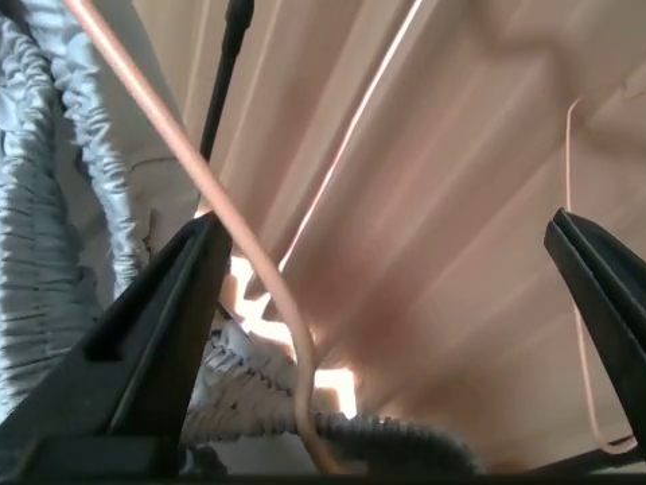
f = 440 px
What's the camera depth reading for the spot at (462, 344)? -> 80.9 cm
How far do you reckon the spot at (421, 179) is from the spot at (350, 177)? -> 13.7 cm
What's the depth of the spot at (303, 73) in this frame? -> 69.8 cm
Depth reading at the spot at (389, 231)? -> 77.5 cm
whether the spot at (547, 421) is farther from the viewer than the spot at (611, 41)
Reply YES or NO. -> YES
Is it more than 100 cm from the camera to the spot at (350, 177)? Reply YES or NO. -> NO
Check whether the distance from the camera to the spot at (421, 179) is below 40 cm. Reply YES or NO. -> NO
